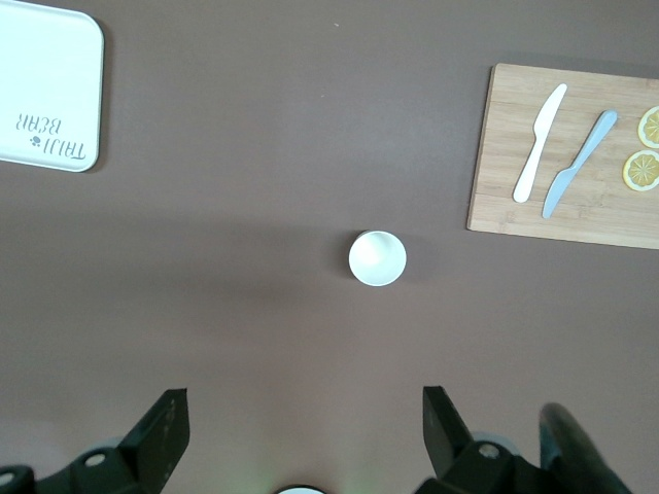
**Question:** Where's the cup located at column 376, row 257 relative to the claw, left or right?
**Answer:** Right.

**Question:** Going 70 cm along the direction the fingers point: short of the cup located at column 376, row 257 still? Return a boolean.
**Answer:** False

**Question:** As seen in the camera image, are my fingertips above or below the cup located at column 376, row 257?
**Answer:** Below.

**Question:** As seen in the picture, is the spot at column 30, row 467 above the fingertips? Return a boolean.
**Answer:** False.

